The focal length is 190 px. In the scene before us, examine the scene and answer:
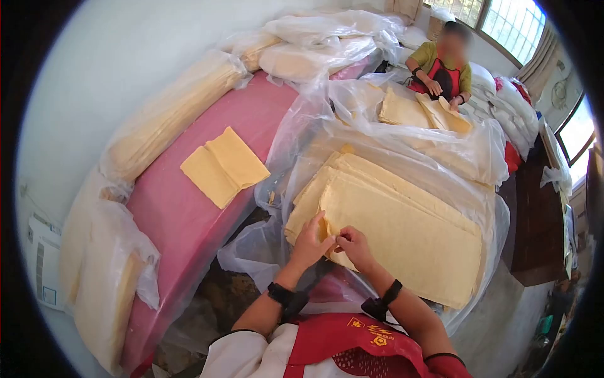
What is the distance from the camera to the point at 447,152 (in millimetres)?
715

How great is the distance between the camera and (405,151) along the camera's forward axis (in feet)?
2.35

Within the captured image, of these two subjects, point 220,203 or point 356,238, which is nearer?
point 356,238

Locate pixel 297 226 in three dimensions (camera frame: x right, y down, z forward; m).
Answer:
(-0.032, 0.105, 0.578)

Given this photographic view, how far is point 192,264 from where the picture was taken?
18.53 inches

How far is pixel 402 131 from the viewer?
0.69 meters

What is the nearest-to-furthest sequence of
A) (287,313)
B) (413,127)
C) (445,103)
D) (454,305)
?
(287,313), (454,305), (413,127), (445,103)

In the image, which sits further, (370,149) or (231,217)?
(370,149)

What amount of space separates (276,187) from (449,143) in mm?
825

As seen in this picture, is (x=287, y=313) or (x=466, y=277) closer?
(x=287, y=313)

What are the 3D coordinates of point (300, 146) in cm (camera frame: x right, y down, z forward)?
(-2.9, -17.0, 70.9)

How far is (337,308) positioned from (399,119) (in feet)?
2.72

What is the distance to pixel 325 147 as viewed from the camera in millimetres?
760

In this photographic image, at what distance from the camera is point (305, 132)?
703 mm

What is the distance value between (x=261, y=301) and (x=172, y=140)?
701mm

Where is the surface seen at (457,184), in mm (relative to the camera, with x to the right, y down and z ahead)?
(647, -34, 649)

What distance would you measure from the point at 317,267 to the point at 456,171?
2.455ft

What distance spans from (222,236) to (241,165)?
241 millimetres

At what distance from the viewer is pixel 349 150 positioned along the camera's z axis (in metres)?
0.72

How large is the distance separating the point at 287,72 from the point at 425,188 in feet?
2.53

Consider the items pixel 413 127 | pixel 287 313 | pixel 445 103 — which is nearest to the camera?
pixel 287 313

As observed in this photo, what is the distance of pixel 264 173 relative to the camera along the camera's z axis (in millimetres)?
562

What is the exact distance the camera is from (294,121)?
25.06 inches
